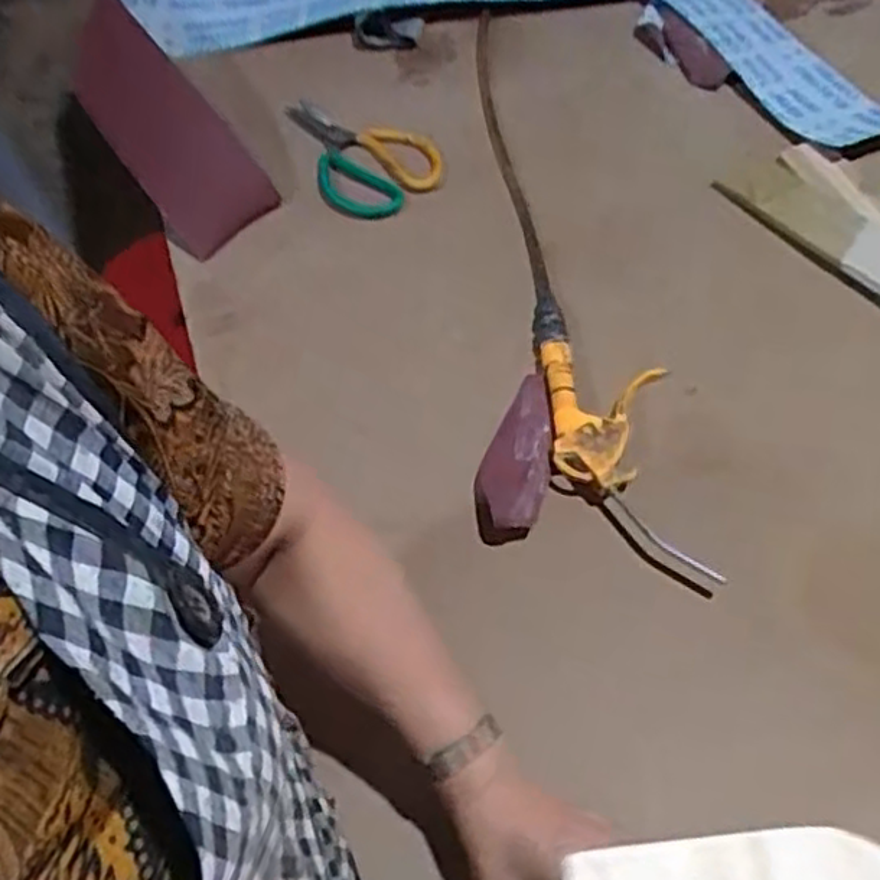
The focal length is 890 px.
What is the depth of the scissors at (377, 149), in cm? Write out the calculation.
Edges: (286, 114), (441, 158)
Physical size across the view ≈ 15.1 cm
Size in pixels = √((441 - 286)² + (158 - 114)²) = 161 px
Distance from the camera = focal length × physical size / size in pixels = 890 × 15.1 / 161 = 83.5 cm
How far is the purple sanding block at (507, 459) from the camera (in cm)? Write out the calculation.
Edges: (542, 375), (485, 544)
Physical size across the view ≈ 13.1 cm
Size in pixels = √((542 - 485)² + (544 - 375)²) = 178 px
Distance from the camera = focal length × physical size / size in pixels = 890 × 13.1 / 178 = 65.5 cm
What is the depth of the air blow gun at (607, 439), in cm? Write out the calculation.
Edges: (539, 296), (726, 582)
Physical size across the view ≈ 26.0 cm
Size in pixels = √((726 - 539)² + (582 - 296)²) = 342 px
Distance from the camera = focal length × physical size / size in pixels = 890 × 26.0 / 342 = 67.7 cm
